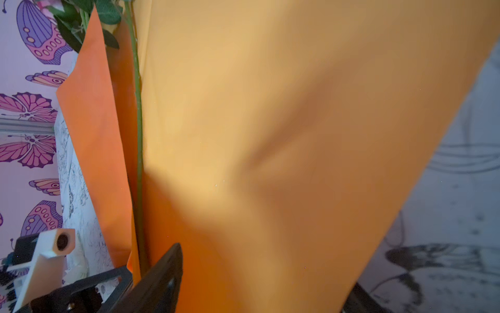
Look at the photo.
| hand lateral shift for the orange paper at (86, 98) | left by 0.239 m |
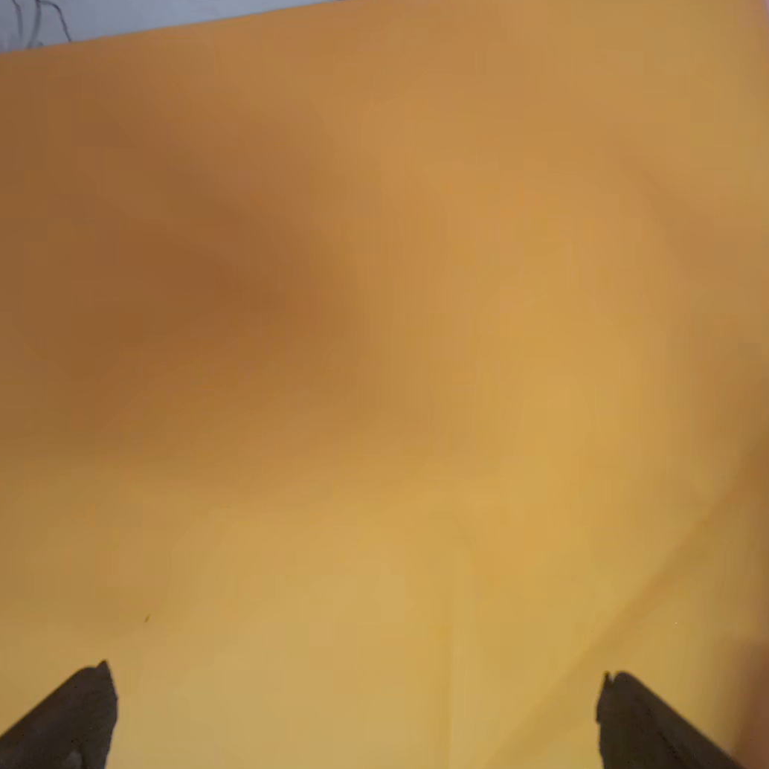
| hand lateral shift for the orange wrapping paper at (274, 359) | left by 0.026 m |
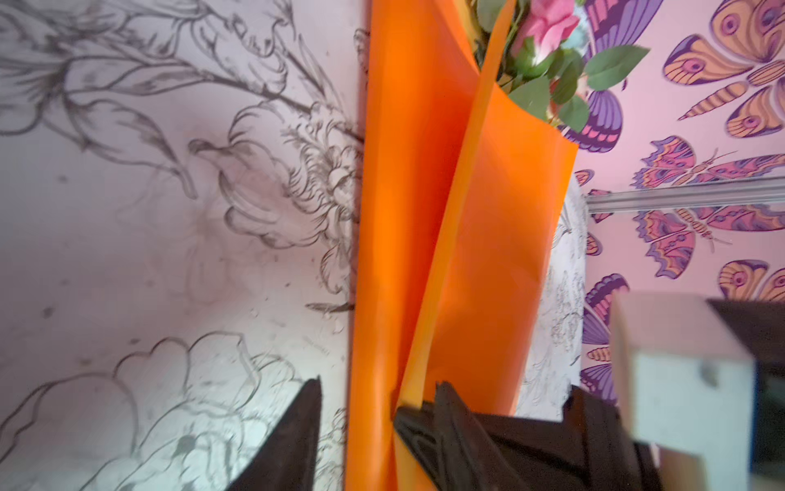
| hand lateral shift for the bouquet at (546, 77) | right by 0.165 m |
